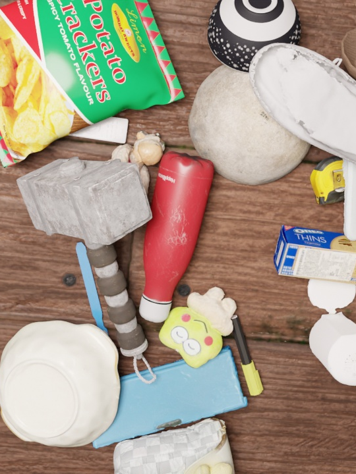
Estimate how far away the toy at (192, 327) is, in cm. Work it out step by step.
Edges: (221, 288), (170, 348)
Physical size across the line of sight ≈ 11.3 cm
Size in the image = √((221 - 170)² + (348 - 288)²) = 79 px
Focal length ≈ 600 px
Depth = focal length × physical size / size in the image = 600 × 11.3 / 79 = 85.8 cm
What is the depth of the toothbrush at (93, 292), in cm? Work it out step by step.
Edges: (79, 242), (102, 330)
Physical size across the line of sight ≈ 13.1 cm
Size in the image = √((102 - 79)² + (330 - 242)²) = 91 px
Depth = focal length × physical size / size in the image = 600 × 13.1 / 91 = 86.4 cm
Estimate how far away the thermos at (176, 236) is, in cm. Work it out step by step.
Edges: (190, 155), (148, 321)
Physical size across the line of sight ≈ 23.5 cm
Size in the image = √((190 - 148)² + (321 - 155)²) = 171 px
Depth = focal length × physical size / size in the image = 600 × 23.5 / 171 = 82.5 cm
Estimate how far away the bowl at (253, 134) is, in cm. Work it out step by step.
Edges: (202, 82), (283, 176)
Physical size across the line of sight ≈ 16.6 cm
Size in the image = √((283 - 202)² + (176 - 82)²) = 124 px
Depth = focal length × physical size / size in the image = 600 × 16.6 / 124 = 80.3 cm
